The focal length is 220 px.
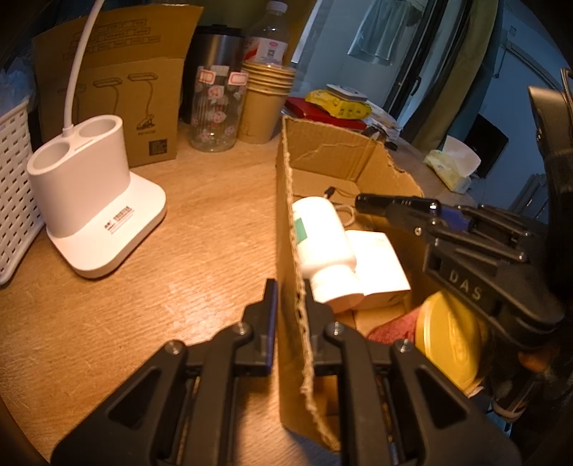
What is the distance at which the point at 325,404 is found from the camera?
0.099 m

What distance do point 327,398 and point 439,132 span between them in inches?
49.01

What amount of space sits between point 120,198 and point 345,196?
234 mm

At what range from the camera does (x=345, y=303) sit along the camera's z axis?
4.92 inches

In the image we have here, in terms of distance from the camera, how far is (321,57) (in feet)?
5.732

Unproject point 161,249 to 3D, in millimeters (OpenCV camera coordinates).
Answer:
(-92, 13, 145)

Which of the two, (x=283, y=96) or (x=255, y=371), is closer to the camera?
(x=255, y=371)

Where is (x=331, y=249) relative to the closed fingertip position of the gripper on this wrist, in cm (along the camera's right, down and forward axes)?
(2.8, -2.4, 0.1)

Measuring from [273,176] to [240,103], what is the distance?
0.098 metres

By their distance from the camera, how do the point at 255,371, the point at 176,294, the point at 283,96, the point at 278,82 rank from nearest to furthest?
1. the point at 255,371
2. the point at 176,294
3. the point at 278,82
4. the point at 283,96

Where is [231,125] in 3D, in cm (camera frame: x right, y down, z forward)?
(-6.4, -12.7, 23.6)

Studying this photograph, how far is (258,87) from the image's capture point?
0.228 metres

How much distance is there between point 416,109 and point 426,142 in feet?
0.644

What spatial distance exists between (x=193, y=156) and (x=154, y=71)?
118 millimetres

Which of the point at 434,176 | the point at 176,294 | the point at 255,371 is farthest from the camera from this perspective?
the point at 434,176

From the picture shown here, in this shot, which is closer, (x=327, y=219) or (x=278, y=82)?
(x=327, y=219)

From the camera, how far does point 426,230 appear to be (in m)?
0.112

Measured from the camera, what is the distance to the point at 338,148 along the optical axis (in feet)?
0.799

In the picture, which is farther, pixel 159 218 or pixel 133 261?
pixel 159 218

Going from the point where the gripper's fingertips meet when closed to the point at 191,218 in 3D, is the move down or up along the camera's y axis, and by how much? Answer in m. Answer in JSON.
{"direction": "up", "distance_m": 0.046}

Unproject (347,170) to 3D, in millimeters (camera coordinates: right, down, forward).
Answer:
(79, -78, 264)

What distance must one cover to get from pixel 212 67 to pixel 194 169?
0.139 m

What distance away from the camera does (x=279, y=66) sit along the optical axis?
0.253m

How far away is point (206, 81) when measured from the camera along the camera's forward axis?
18.5 centimetres

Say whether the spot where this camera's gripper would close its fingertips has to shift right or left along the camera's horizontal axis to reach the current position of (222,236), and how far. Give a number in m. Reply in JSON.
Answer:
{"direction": "left", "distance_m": 0.049}

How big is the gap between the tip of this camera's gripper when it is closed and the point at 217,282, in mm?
47

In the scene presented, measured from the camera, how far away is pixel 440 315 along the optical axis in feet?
0.270
